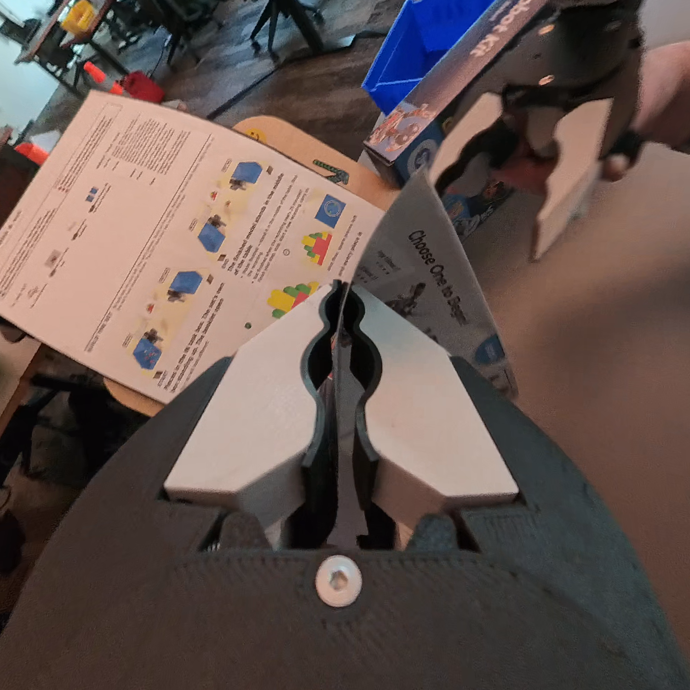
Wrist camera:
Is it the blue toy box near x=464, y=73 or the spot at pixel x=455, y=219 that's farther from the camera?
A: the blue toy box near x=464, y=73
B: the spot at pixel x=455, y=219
B
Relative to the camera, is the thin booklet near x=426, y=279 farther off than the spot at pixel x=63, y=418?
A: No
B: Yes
A
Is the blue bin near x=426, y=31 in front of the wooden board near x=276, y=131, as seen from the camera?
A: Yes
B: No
B
